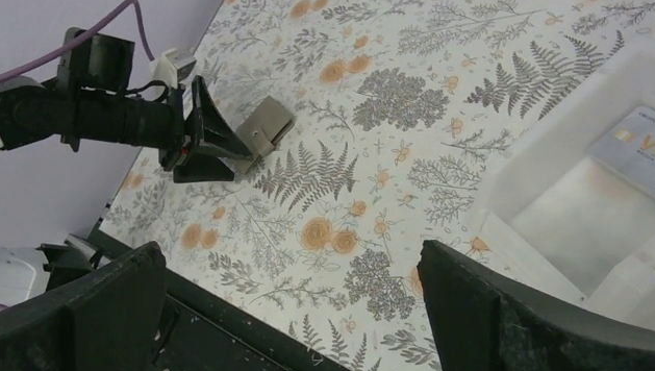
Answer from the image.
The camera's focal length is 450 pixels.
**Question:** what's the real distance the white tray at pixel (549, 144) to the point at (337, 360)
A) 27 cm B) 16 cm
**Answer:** A)

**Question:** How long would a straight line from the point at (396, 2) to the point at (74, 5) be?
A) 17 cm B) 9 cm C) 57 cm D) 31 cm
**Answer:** C)

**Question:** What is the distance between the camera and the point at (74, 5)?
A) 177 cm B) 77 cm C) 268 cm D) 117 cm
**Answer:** B)

